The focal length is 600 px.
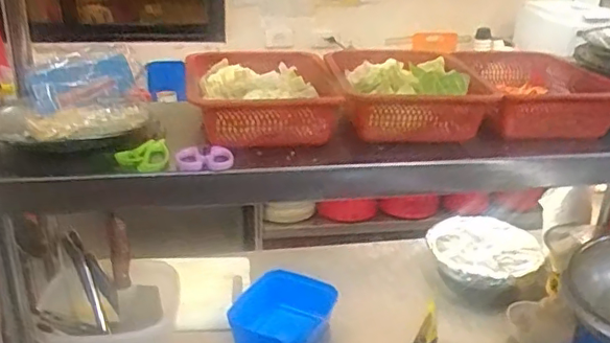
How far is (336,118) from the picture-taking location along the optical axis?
810mm

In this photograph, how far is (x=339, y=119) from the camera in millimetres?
813

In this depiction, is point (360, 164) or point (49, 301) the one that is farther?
point (49, 301)

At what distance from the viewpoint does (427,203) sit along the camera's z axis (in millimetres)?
2268

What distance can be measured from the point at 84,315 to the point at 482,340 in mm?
752

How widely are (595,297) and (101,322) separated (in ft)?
2.834

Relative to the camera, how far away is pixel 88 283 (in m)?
1.049

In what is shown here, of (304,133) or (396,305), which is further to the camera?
(396,305)

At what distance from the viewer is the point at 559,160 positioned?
846mm

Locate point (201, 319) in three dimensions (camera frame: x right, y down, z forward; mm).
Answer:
(-211, 300, 1209)

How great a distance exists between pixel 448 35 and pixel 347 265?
5.058ft

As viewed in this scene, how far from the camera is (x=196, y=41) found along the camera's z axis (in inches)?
95.49

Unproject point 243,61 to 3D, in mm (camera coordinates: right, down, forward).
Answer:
(-105, -190, 1030)

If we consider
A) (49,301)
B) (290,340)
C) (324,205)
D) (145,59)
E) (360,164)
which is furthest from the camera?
(145,59)

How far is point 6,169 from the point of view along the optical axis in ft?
2.421

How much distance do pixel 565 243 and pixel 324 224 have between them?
1197mm

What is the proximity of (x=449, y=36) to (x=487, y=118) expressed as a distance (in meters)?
1.859

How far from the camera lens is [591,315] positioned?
3.016 ft

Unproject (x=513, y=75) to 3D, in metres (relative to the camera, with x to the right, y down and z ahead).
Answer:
(0.383, -0.175, 1.095)

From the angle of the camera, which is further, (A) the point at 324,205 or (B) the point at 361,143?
(A) the point at 324,205

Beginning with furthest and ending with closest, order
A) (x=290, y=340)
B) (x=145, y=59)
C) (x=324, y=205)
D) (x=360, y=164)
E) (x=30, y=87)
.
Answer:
(x=145, y=59) > (x=324, y=205) > (x=290, y=340) > (x=30, y=87) > (x=360, y=164)

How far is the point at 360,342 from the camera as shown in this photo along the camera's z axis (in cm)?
115.8

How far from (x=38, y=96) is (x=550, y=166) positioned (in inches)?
30.89
